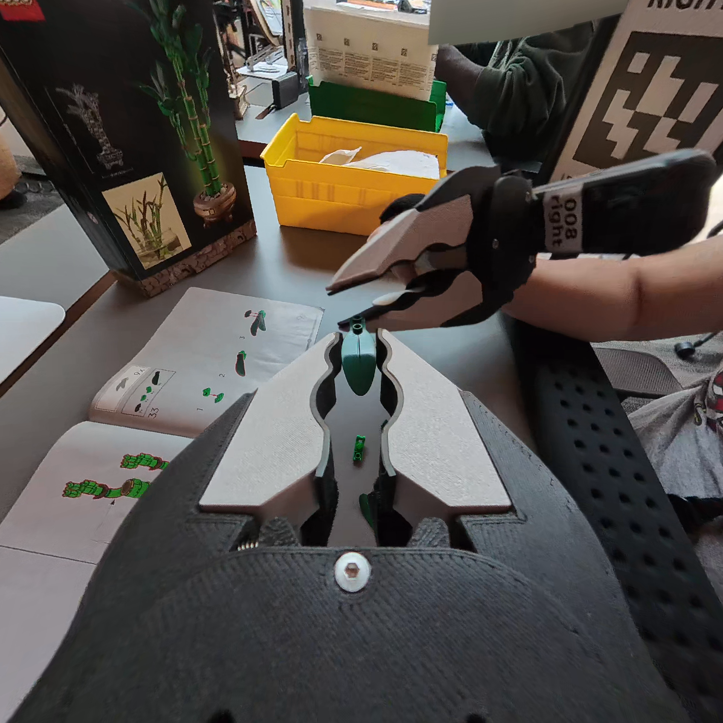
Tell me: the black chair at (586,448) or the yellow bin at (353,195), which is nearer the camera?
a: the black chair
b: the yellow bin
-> a
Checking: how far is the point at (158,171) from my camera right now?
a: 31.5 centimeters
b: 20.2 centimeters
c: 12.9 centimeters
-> a
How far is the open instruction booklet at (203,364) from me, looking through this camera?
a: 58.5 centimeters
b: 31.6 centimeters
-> b
